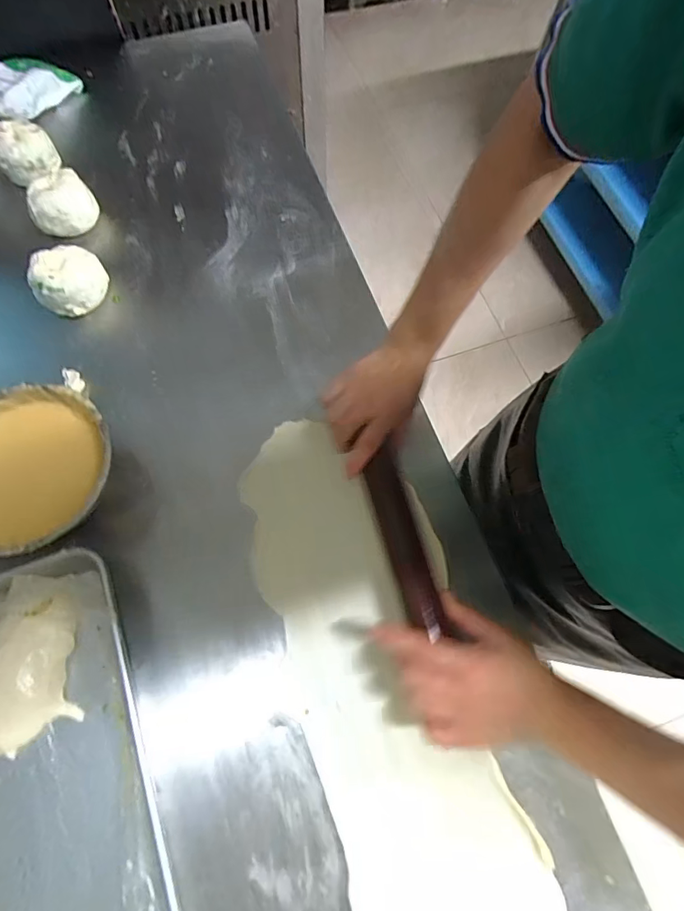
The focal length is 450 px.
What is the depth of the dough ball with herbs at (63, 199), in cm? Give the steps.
Endpoints: (49, 173), (81, 236)
Real size ≈ 9.3 cm
Apparent size = √((81 − 49)² + (236 − 173)²) = 71 px
Distance = focal length × real size / apparent size = 450 × 9.3 / 71 = 58.9 cm
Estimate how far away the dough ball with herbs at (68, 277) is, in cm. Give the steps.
Endpoints: (27, 281), (109, 281)
Real size ≈ 10.1 cm
Apparent size = 109 − 27 = 82 px
Distance = focal length × real size / apparent size = 450 × 10.1 / 82 = 55.4 cm
